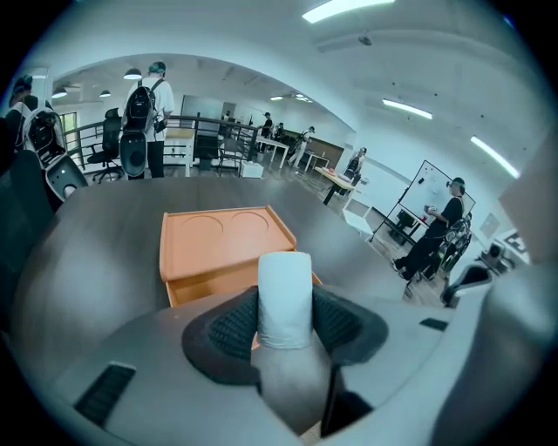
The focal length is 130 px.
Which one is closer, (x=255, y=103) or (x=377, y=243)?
(x=377, y=243)

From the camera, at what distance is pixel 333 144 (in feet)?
13.47

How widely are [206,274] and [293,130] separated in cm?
623.2

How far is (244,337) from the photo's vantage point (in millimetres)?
81

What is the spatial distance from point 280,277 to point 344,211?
1.89 meters

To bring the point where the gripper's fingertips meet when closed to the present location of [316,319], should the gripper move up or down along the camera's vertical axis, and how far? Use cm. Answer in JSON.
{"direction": "down", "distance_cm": 2.9}

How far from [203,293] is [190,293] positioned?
23mm

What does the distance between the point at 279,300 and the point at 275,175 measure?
337.1 centimetres

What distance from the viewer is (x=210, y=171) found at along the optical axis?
2.30m

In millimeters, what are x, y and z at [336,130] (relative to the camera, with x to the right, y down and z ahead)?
(1968, -3284, 3863)

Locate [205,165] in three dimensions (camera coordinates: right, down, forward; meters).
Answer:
(-1.469, -1.142, 2.245)

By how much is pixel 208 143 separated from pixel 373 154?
186.46 inches

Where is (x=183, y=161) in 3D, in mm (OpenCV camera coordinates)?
(-1948, -1245, 2152)

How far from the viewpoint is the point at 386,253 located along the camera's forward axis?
85.12 inches

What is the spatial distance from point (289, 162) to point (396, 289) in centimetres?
495.5

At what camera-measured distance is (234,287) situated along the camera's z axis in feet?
0.75

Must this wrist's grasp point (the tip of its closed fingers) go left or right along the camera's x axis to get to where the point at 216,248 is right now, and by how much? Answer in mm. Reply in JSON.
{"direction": "left", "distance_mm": 117}

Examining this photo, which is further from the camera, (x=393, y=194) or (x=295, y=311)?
(x=393, y=194)

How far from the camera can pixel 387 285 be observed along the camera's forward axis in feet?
1.21

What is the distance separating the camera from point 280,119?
4.92 metres

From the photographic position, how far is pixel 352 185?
1819 mm

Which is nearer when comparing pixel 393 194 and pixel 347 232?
pixel 347 232

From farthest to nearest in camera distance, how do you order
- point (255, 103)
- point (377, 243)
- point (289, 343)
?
1. point (255, 103)
2. point (377, 243)
3. point (289, 343)

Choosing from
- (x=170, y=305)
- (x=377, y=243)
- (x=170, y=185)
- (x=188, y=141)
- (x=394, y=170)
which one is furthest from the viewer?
(x=394, y=170)

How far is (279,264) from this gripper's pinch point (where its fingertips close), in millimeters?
23

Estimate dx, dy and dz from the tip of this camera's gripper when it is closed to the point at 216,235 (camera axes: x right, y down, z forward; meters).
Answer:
(-0.127, -0.031, 0.119)

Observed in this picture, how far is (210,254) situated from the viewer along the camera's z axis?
7.77 inches
